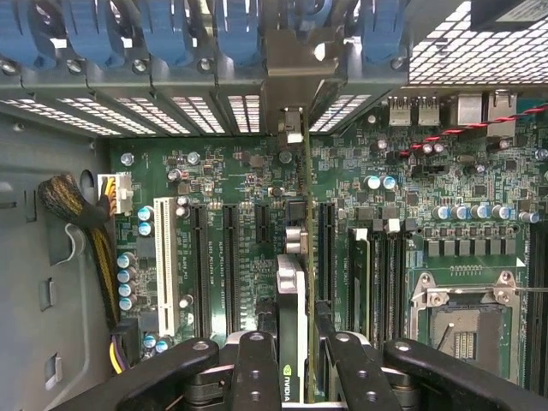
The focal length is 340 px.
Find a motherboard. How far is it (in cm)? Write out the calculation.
Position in the image: (421, 231)
Endpoints: (115, 226), (528, 250)
Size in pixels = √((528 − 115)² + (250 − 226)²) = 414 px
True size ≈ 27.5 cm
Distance = focal length × true size / size in pixels = 340 × 27.5 / 414 = 22.6 cm
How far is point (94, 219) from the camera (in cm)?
15.8
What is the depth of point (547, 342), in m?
0.229
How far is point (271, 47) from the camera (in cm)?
10.1
